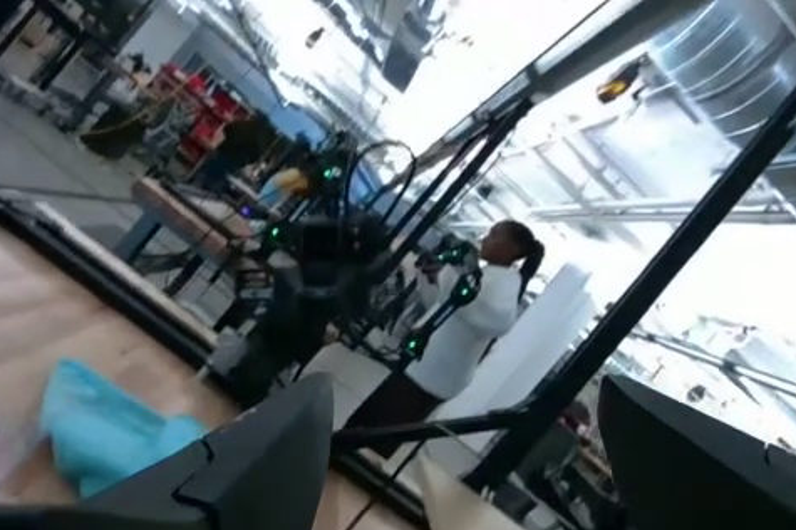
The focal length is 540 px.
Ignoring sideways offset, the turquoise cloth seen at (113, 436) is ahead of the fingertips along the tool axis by 26.5 cm.
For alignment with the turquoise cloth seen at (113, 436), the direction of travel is left.
